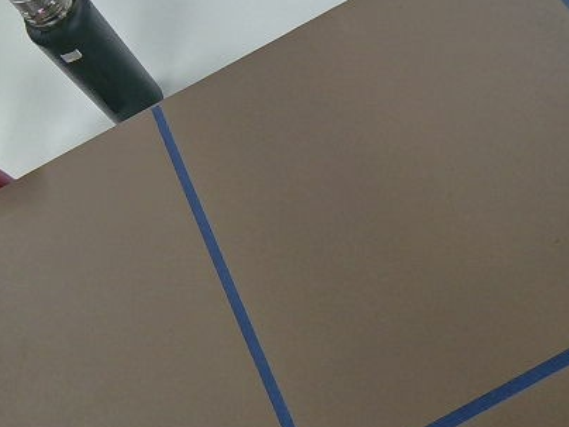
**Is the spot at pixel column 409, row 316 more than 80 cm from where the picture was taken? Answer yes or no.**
no

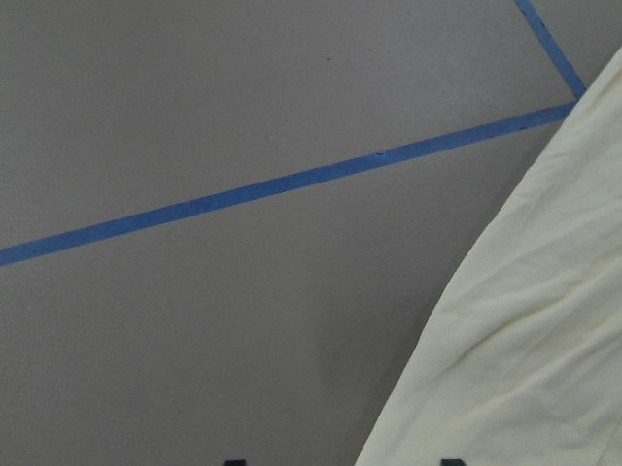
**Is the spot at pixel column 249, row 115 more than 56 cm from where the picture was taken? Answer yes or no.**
no

